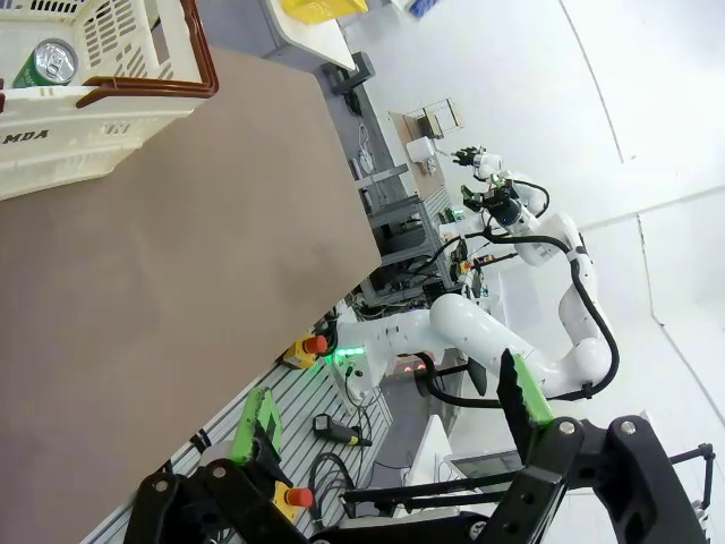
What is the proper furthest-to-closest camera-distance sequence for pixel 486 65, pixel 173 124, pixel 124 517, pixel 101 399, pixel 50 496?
pixel 486 65 → pixel 173 124 → pixel 124 517 → pixel 101 399 → pixel 50 496

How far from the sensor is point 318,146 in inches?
39.88

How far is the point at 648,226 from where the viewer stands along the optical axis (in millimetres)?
3797

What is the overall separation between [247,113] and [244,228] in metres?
0.261

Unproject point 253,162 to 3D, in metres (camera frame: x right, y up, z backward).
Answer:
(-0.221, 0.241, -0.729)

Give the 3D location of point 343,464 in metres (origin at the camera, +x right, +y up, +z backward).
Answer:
(-0.067, -0.446, -0.983)

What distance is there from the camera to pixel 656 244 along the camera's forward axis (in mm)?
3810

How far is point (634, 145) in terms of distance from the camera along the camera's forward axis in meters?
3.585

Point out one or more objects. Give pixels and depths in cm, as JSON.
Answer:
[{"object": "Shopping basket", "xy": [68, 126], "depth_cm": 24.7}]

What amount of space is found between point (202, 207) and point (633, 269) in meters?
4.763

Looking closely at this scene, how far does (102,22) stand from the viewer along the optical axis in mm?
363

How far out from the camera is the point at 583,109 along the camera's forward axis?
3722 mm

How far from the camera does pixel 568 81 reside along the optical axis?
368.8 centimetres

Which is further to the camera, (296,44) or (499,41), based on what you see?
(499,41)

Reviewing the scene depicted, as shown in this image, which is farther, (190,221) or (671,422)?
(671,422)

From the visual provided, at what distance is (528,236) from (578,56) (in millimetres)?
3904

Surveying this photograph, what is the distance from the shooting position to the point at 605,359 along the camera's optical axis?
779mm

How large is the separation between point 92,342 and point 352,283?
0.696 metres
